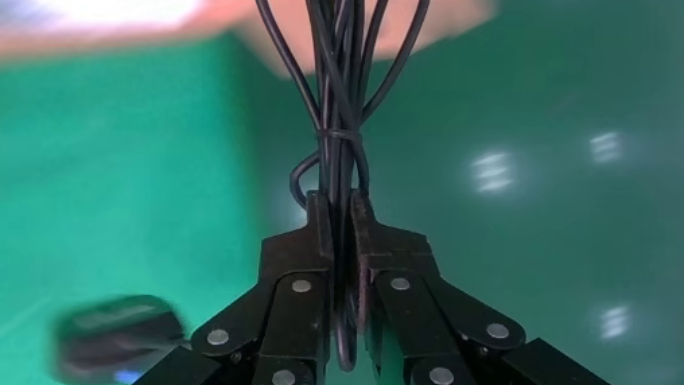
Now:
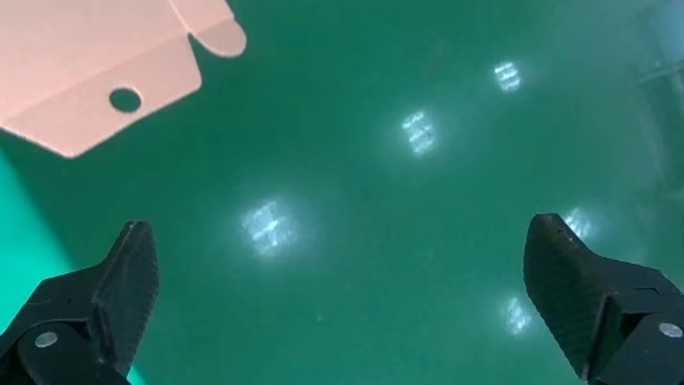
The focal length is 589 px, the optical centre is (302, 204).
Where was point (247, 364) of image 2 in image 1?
hidden
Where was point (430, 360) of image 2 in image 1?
out of view
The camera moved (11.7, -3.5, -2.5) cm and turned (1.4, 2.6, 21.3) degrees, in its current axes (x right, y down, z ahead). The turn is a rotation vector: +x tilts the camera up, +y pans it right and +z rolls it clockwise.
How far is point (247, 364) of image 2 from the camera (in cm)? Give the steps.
Match in image 1: hidden, so can't triangulate
Estimated depth ≈ 53.5 cm
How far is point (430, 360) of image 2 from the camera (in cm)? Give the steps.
Match in image 1: out of view, so can't triangulate
Estimated depth ≈ 69.2 cm
